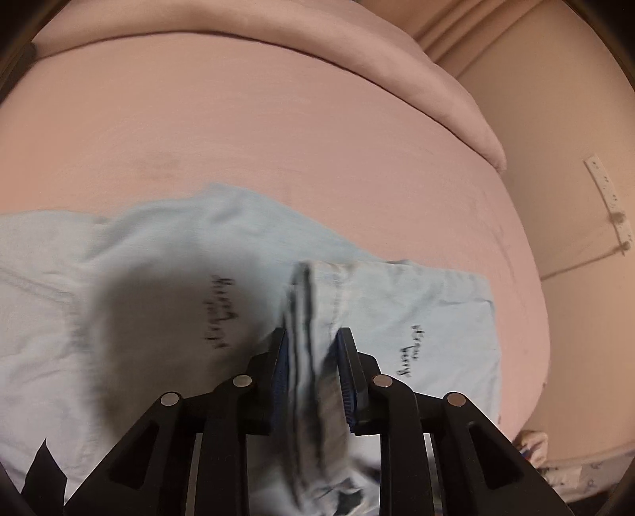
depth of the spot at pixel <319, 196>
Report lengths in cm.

15.9 centimeters

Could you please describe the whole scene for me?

A black two-fingered gripper is reaching over a piece of light blue fabric with small dark writing-like marks on it, part of which is folded up between the fingers. The fabric lies on a pink padded surface that looks like a bed. A beige wall and some draped fabric are visible in the background.

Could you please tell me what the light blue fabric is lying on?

A pink, bed-like surface

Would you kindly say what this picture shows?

The picture shows a black gripper over light blue fabric that is spread out on a pink, bed-like surface.

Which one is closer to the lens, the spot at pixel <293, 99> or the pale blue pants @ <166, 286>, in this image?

the pale blue pants @ <166, 286>

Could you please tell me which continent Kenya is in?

Africa

